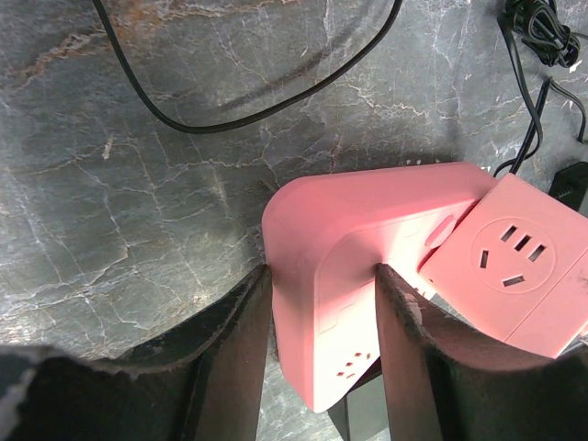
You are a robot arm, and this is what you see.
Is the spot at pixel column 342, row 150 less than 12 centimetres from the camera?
Nope.
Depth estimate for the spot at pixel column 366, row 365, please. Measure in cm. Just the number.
19.9
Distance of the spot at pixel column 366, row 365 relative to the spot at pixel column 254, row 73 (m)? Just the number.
0.148
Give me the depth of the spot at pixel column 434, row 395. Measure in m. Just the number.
0.063
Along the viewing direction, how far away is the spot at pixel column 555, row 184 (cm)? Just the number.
26.8
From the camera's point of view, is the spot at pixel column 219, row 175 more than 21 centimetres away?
Nope.
